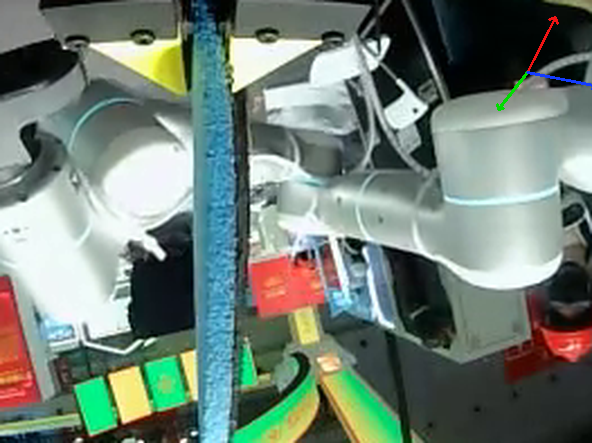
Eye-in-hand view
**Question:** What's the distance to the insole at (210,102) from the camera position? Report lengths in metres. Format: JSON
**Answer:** {"result_m": 0.100}

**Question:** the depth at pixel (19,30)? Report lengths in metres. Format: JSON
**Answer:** {"result_m": 0.647}

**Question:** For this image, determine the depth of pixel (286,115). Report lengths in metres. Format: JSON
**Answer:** {"result_m": 4.023}

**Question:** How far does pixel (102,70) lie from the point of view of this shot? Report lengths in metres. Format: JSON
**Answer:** {"result_m": 0.901}

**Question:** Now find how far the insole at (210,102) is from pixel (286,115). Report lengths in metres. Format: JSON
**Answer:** {"result_m": 4.020}

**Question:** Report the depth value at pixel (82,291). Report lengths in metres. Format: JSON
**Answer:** {"result_m": 0.405}

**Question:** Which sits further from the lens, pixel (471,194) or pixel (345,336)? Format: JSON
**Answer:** {"result": "pixel (345,336)"}

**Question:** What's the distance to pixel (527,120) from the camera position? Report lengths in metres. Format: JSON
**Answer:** {"result_m": 0.394}

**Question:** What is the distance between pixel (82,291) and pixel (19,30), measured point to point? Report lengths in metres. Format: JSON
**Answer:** {"result_m": 0.522}

